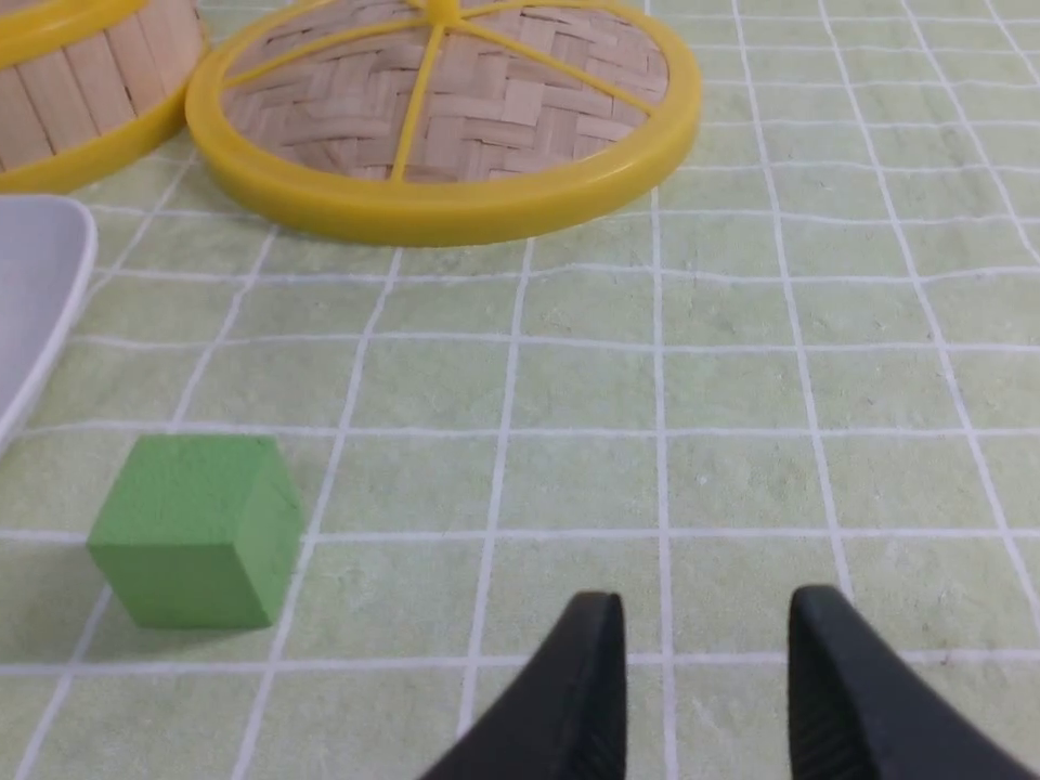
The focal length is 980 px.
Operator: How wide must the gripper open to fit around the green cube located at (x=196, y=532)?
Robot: Roughly 2.2 inches
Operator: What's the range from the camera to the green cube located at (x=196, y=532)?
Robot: Roughly 8.9 inches
